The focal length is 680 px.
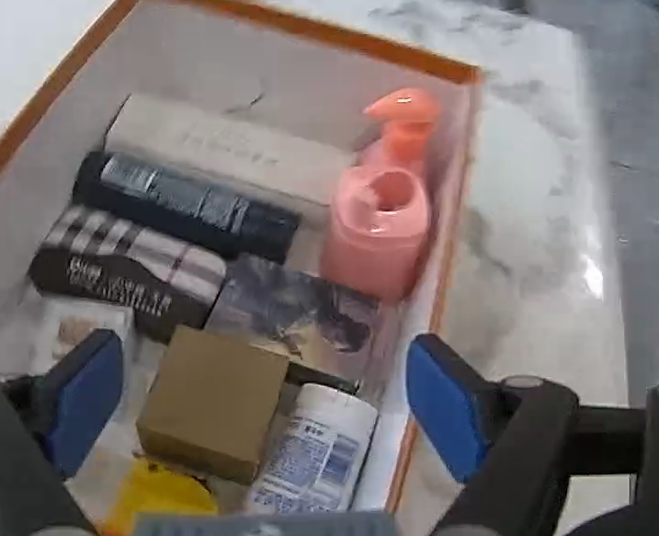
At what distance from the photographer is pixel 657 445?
3.01 inches

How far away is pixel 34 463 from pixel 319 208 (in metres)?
0.366

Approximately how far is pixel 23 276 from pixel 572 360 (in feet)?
1.135

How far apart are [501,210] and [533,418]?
0.409m

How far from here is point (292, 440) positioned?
1.111 feet

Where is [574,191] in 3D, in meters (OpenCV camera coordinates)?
(0.195, -0.056, 0.508)

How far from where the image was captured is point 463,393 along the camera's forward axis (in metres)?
0.100

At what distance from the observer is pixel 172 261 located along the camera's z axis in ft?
1.263

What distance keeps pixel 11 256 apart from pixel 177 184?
0.115 meters

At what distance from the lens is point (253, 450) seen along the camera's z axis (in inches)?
12.41

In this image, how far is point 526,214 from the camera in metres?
0.484

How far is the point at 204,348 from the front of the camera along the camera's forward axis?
34.3 cm

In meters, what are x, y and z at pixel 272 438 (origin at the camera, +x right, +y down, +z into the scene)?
(-0.028, 0.088, 0.338)

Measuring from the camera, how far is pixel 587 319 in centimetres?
44.2

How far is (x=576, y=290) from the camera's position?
453 millimetres

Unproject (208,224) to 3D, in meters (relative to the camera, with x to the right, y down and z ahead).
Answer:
(-0.073, -0.026, 0.400)
